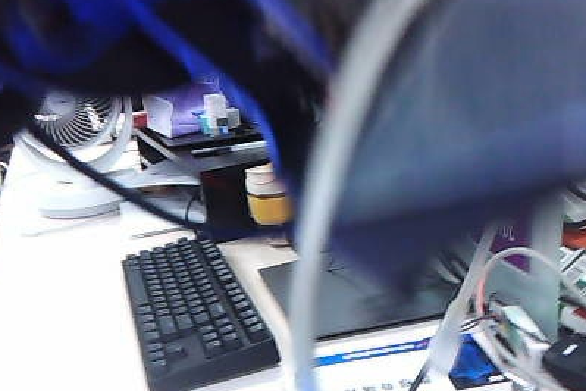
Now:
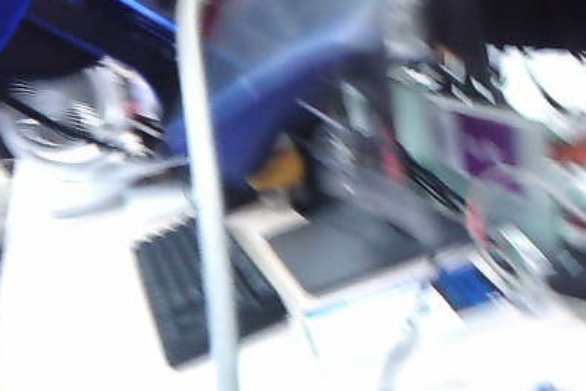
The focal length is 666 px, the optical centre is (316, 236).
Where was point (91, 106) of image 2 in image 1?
[101, 112]
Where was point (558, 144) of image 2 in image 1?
[569, 227]
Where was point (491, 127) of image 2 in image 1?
hidden
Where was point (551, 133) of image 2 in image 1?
[567, 218]
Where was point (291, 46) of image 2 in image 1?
moved
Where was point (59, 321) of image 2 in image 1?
[38, 328]
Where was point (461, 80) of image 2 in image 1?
hidden
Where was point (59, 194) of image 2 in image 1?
[54, 194]
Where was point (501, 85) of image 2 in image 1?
hidden
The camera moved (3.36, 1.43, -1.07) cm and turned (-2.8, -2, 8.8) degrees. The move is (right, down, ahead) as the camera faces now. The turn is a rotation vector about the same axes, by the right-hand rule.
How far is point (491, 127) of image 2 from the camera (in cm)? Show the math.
Match in image 1: hidden, so can't triangulate
Depth by eye ≈ 70.5 cm
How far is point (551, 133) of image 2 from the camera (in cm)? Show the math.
Match in image 1: (567, 218)
Lens distortion: small
With the camera's turn undone = (567, 218) rotated by (2.8, 2, -8.8) degrees = (587, 144)
Shift in x = 587 - 551 = 36 px
Pixels from centre = 587 - 316 = 271 px
Depth = (focal length * move right - pixels from centre * move ahead) / shift = (666 * 3.36 - 271 * (-1.07)) / 36 = (2237.76 - (-289.97)) / 36 = 2527.73 / 36 = 70.2 cm
